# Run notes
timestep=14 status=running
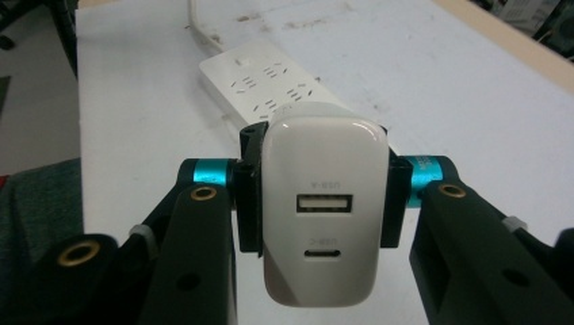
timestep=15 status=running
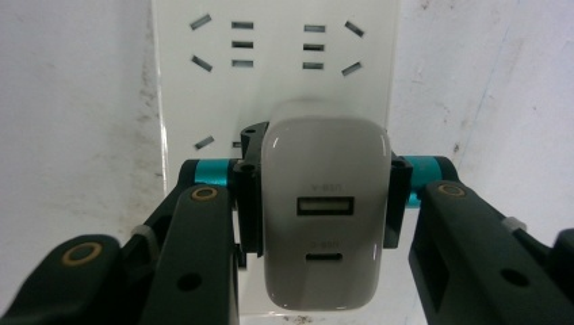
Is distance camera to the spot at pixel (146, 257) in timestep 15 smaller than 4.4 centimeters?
No.
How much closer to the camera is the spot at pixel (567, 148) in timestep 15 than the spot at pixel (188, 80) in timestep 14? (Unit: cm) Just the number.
19.2
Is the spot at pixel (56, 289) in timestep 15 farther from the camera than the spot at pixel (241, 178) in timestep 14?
No.
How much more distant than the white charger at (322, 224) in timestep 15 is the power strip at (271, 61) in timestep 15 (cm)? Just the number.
2.2
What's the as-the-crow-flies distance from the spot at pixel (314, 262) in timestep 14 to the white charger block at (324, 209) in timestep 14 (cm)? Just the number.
1.7
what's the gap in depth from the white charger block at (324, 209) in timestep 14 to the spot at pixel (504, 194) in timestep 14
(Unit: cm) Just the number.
16.8
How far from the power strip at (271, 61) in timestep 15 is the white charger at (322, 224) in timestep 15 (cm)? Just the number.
6.0
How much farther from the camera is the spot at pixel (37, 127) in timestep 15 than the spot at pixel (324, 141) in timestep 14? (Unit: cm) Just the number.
5.5
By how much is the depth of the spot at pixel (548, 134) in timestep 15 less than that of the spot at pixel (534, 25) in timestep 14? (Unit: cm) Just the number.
131.3
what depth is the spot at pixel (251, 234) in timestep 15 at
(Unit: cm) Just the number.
9.0
